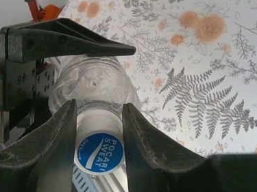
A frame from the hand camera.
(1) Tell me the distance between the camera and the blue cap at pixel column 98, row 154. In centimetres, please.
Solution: approx. 13.6 cm
